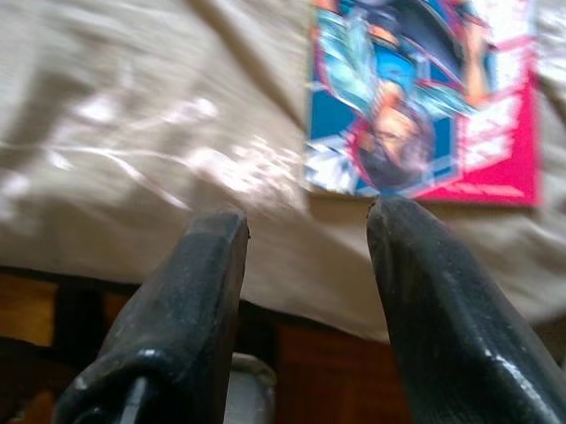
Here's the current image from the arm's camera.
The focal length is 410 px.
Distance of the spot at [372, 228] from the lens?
9.8 cm
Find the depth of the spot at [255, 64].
25.5 cm
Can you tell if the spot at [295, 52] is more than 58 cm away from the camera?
No
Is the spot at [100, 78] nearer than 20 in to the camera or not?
Yes
